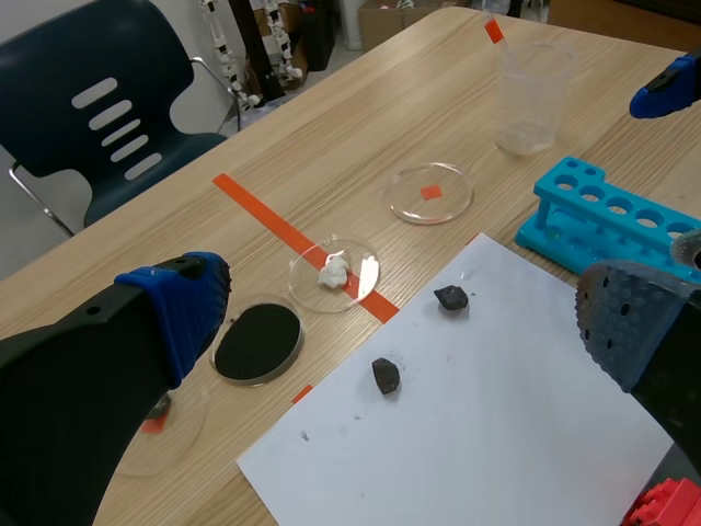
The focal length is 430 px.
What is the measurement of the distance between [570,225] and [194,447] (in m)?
0.377

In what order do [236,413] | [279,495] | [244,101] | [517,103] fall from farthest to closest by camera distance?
[244,101] → [517,103] → [236,413] → [279,495]

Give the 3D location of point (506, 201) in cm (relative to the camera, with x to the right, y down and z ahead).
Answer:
(15.8, -7.3, 44.6)

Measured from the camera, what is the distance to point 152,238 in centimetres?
50.4

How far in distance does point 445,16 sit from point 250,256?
0.575 metres

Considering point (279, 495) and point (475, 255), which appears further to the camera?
point (475, 255)

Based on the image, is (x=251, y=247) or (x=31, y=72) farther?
(x=31, y=72)

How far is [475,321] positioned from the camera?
36.5 cm

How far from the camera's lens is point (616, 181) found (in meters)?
0.439

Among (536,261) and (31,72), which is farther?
(31,72)

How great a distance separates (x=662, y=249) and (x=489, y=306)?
13.2 cm

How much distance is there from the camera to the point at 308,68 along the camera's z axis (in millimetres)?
2261

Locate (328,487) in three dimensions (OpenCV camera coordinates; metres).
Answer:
(-0.019, 0.153, 0.303)

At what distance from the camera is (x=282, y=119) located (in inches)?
24.32

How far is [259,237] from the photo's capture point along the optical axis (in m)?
0.475

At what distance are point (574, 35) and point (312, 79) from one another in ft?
5.817

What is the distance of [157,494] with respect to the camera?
12.57 inches

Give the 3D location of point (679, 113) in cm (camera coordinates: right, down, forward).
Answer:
(37.1, -18.0, 48.7)

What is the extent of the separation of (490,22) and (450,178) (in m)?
0.158

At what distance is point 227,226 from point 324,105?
0.249 meters

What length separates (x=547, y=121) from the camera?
453mm

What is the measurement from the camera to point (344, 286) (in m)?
0.411

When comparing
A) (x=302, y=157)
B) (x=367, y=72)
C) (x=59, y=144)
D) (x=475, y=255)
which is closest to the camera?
(x=475, y=255)
